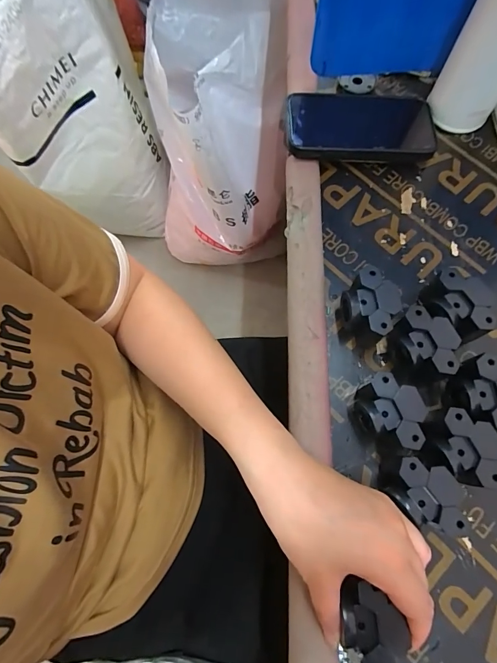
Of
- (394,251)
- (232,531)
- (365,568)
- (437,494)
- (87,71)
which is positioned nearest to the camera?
(365,568)

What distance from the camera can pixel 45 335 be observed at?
231 millimetres

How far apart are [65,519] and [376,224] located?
1.157ft

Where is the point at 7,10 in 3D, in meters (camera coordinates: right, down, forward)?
(-0.357, -0.475, 0.544)

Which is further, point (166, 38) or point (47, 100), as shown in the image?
point (166, 38)

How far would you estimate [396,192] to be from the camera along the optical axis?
0.352 m

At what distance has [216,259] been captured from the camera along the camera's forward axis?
1006 millimetres

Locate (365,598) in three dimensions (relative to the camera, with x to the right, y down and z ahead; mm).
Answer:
(73, 168, 210)

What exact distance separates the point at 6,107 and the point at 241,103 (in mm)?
408

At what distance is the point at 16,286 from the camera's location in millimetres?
213

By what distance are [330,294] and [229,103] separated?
57.1cm

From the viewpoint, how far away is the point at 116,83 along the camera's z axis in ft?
2.495

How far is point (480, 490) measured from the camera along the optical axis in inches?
10.32

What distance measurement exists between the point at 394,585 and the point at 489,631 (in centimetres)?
11.9

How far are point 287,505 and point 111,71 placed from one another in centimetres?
88.0

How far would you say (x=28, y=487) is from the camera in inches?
7.92

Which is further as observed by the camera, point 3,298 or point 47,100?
point 47,100

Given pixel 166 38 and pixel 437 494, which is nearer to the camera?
pixel 437 494

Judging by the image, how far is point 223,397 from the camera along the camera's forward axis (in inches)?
10.09

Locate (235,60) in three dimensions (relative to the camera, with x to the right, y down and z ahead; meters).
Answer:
(-0.023, -0.504, 0.672)

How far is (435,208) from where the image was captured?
344 millimetres

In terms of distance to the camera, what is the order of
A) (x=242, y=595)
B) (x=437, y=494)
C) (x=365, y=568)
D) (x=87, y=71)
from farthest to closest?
(x=87, y=71)
(x=242, y=595)
(x=437, y=494)
(x=365, y=568)

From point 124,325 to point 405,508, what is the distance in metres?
0.265
